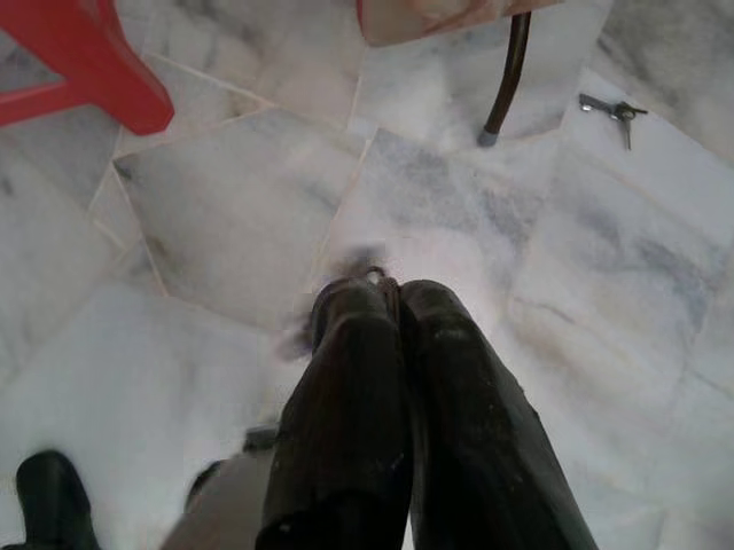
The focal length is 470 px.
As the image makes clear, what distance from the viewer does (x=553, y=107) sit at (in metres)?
0.708

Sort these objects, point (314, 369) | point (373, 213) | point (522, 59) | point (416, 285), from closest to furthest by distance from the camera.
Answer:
point (314, 369)
point (416, 285)
point (522, 59)
point (373, 213)

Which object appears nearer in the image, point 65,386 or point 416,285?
point 416,285

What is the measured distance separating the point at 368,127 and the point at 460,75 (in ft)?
0.540

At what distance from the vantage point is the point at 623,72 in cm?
72.3

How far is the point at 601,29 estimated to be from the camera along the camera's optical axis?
0.727 m

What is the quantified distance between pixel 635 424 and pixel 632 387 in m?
0.053

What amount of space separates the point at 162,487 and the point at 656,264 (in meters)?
0.781

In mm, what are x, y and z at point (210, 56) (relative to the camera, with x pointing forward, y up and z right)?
(685, 315, -230)

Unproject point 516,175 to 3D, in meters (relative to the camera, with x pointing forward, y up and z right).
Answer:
(0.695, 0.141, 0.226)

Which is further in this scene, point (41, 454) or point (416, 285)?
point (41, 454)

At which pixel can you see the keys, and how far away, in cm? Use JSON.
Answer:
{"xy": [608, 108], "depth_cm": 71.3}

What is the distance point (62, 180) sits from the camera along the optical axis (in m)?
0.654

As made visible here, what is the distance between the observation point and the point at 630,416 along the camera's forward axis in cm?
67.9

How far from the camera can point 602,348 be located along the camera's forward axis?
68.4 centimetres

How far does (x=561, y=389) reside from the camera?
675mm

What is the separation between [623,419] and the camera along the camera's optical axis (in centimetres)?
67.8

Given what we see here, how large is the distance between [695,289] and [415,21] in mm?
601
